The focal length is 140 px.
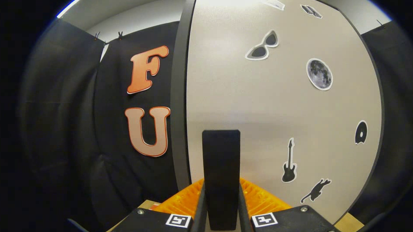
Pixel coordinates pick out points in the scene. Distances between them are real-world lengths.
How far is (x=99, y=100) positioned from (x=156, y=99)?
52.7 cm

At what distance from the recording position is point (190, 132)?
0.501 feet

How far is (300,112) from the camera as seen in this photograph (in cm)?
13.9

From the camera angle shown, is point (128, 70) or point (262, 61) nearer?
point (262, 61)

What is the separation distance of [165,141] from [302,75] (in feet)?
2.21

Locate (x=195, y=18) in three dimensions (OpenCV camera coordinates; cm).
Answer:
(-2.0, -15.5, 15.3)

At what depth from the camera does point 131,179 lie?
772mm

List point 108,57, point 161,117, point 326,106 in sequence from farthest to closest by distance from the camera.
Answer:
point 108,57, point 161,117, point 326,106

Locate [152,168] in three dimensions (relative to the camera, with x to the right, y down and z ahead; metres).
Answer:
(-0.319, 0.344, 0.727)

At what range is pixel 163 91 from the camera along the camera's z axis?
2.386ft

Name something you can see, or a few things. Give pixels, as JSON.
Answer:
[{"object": "shoe cabinet door", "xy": [277, 100]}, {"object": "black upright handle", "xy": [221, 157]}]

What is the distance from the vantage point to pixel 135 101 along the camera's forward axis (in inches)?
30.40

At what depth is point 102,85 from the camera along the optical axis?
2.736 feet

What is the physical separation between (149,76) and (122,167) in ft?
2.30

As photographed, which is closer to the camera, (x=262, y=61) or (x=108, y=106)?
(x=262, y=61)

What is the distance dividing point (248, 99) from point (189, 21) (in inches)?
5.75

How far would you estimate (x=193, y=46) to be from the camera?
153mm

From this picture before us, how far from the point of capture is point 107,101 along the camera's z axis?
82.4 centimetres
